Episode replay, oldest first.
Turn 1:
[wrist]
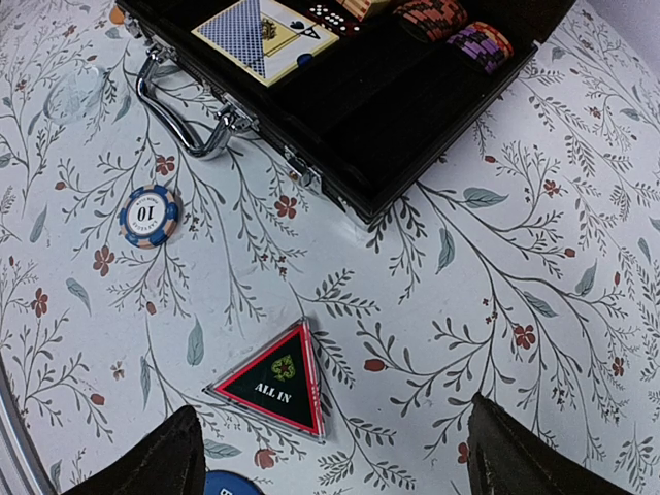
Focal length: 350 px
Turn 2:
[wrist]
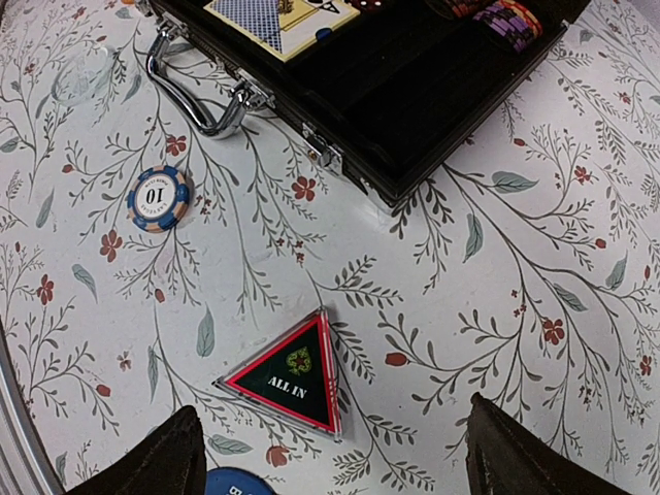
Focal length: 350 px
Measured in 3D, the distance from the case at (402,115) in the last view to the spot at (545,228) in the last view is 4 in.
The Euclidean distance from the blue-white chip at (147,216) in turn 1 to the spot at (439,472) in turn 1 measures 9 in.
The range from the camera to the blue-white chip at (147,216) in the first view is 8 in.
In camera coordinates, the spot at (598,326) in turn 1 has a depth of 7 in.
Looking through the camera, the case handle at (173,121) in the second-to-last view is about 8 in away.
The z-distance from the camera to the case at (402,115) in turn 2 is 7 in.
